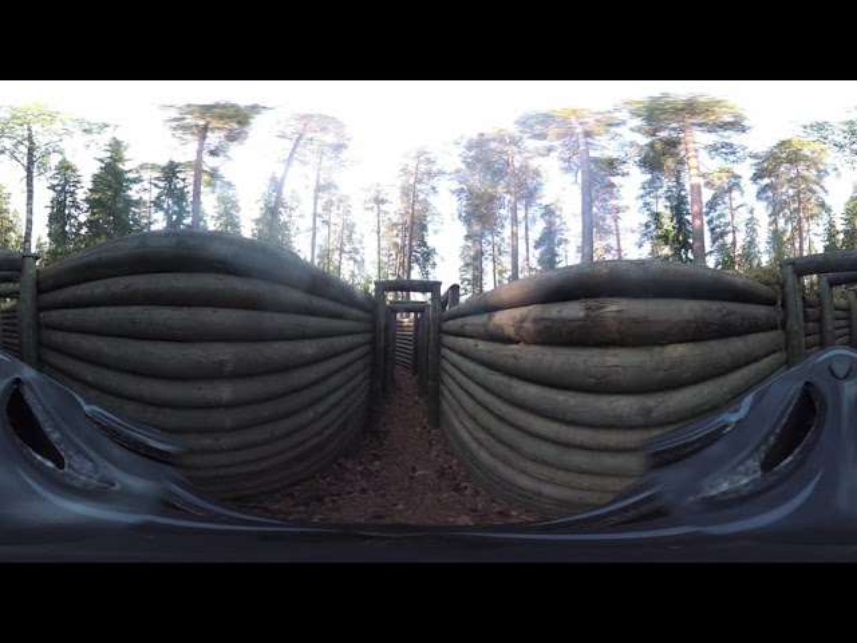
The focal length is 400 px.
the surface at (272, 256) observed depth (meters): 3.54
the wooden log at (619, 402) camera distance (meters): 3.43
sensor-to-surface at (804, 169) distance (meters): 3.64
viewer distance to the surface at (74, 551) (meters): 2.93
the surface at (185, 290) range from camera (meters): 3.50
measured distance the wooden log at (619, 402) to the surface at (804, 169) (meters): 2.75
